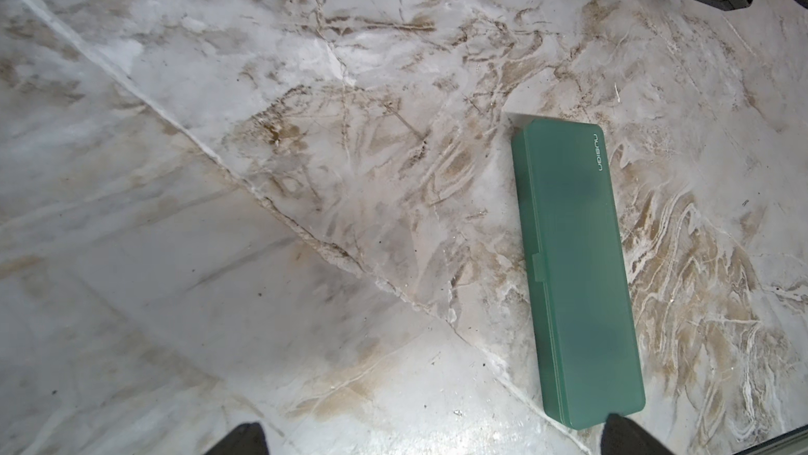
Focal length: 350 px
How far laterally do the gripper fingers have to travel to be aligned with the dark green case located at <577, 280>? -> 0.096 metres right
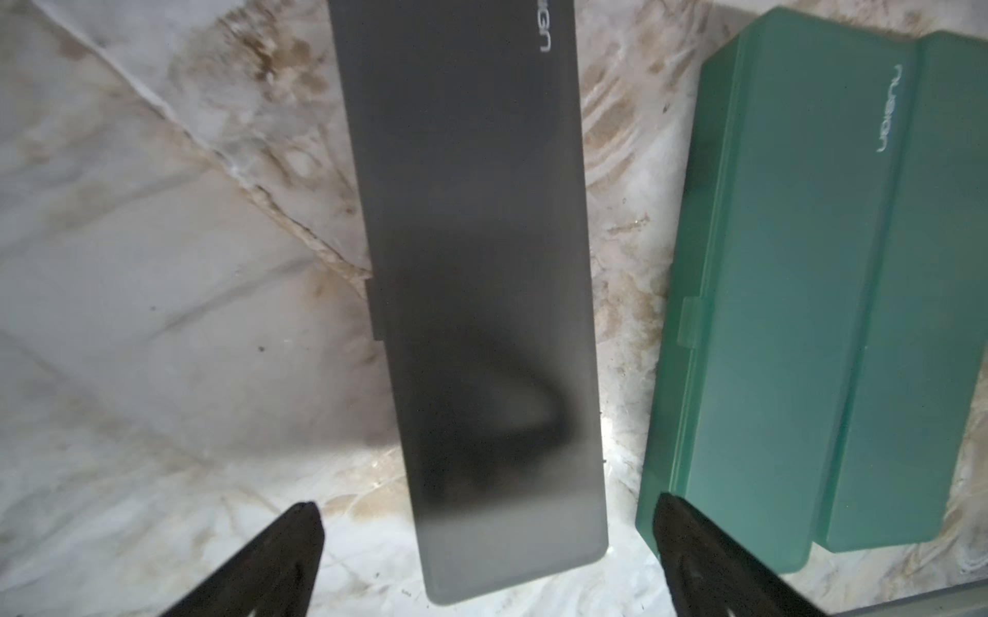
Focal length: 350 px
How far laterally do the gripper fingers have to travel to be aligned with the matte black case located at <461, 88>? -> 0.008 metres left
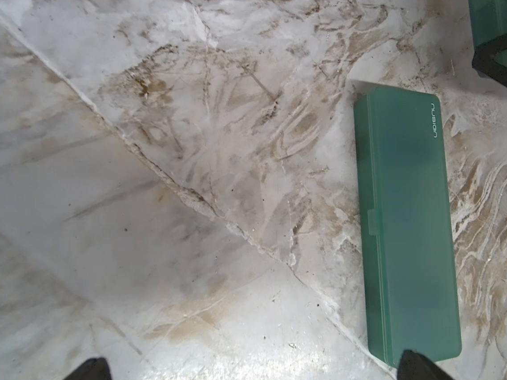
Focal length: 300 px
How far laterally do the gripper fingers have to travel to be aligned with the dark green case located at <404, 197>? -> 0.111 metres right
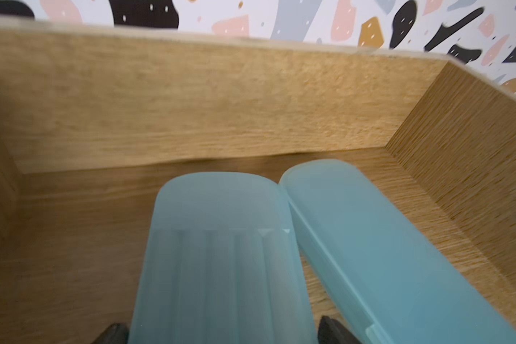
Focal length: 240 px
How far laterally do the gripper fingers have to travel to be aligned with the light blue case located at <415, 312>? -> 0.087 metres right
